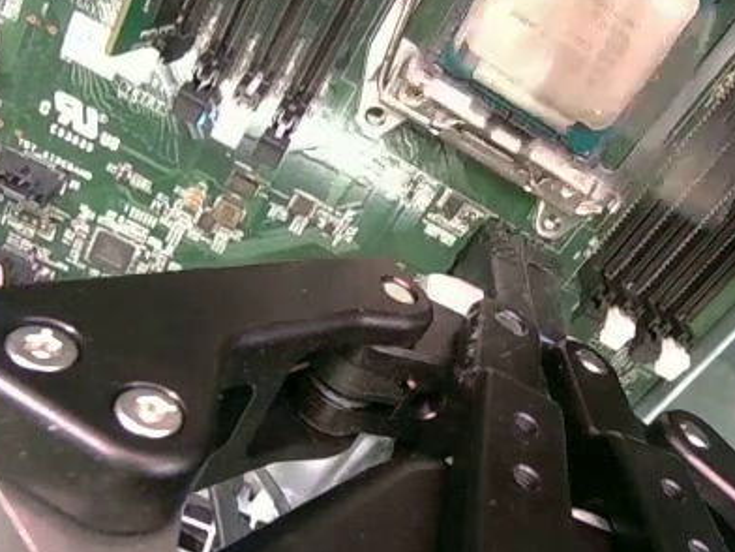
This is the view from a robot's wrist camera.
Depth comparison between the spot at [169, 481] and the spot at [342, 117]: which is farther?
The spot at [342, 117]
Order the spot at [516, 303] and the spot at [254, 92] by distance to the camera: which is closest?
The spot at [516, 303]
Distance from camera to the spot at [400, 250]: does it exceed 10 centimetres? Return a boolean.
True
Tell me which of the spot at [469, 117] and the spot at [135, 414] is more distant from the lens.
The spot at [469, 117]
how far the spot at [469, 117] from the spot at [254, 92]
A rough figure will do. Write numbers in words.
Five centimetres
